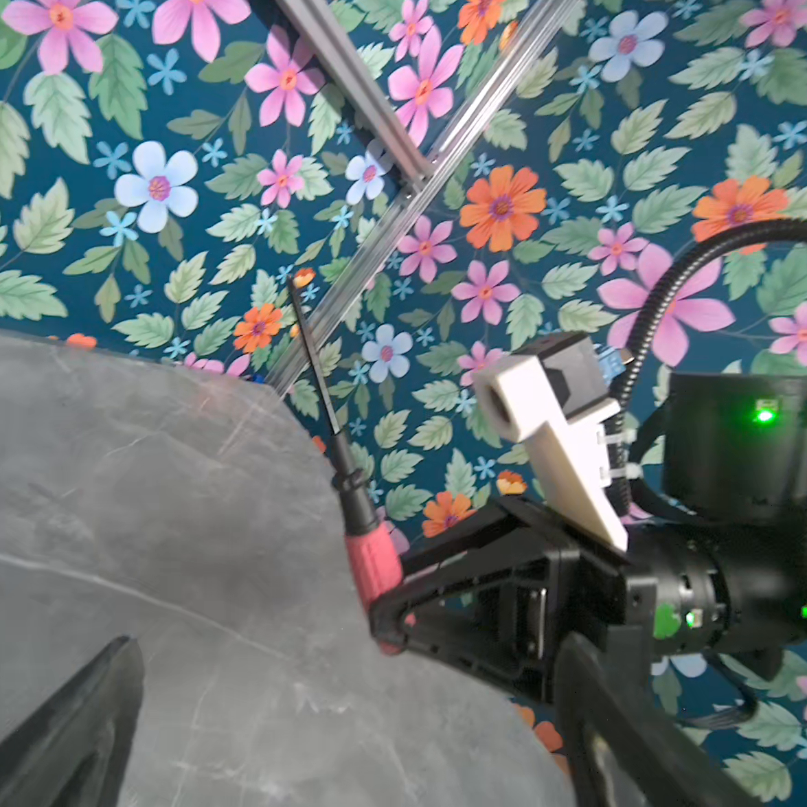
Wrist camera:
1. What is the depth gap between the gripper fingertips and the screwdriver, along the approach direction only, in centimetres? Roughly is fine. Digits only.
9
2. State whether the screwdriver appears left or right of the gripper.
right
